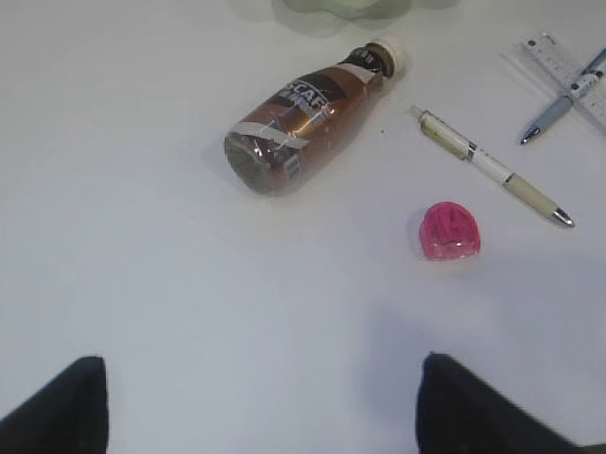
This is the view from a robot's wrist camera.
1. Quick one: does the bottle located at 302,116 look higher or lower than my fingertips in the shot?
higher
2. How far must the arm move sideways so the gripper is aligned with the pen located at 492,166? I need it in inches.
right 6.9
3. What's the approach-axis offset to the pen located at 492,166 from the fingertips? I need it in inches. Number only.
12.6
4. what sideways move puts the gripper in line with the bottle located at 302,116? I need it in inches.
right 1.3
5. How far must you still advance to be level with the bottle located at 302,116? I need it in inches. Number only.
12.1
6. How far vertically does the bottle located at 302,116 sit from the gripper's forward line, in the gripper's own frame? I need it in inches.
up 0.5
